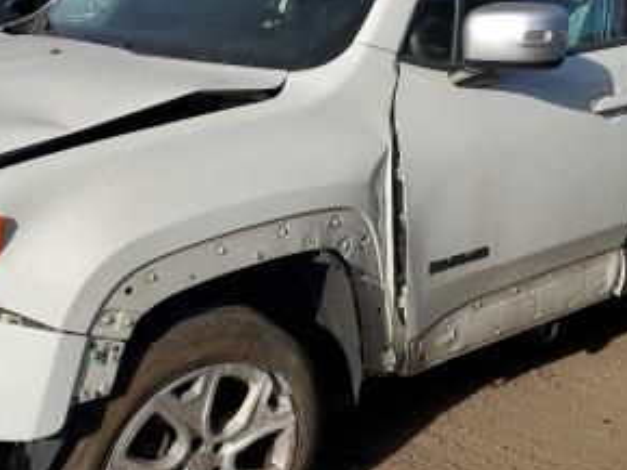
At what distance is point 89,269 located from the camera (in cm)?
254

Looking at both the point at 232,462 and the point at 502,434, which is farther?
the point at 502,434

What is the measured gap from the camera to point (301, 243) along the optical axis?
296cm

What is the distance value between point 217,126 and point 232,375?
0.65 meters

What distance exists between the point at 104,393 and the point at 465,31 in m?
1.47

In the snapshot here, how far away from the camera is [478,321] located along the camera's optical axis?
3.64m

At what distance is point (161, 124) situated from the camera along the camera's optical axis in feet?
9.51

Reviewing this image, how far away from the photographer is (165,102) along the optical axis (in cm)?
292

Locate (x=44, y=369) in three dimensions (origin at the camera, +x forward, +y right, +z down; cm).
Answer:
(250, -59, 30)

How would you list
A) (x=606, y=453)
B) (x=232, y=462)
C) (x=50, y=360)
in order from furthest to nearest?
1. (x=606, y=453)
2. (x=232, y=462)
3. (x=50, y=360)

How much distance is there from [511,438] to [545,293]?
540 millimetres

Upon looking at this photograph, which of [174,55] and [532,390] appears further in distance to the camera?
[532,390]

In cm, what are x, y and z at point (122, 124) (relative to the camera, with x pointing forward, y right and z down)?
(286, -48, -28)

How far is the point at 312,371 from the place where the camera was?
3162 mm

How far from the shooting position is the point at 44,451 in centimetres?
265

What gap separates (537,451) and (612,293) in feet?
2.26

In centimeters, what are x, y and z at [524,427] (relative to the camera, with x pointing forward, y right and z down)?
(410, 76, 69)

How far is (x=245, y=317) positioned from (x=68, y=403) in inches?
22.5

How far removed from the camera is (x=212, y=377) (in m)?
2.92

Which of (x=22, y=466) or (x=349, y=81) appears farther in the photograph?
(x=349, y=81)

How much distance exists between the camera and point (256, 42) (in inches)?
134

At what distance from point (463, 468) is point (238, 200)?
1474 millimetres

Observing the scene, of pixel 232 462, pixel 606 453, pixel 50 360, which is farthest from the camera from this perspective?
pixel 606 453
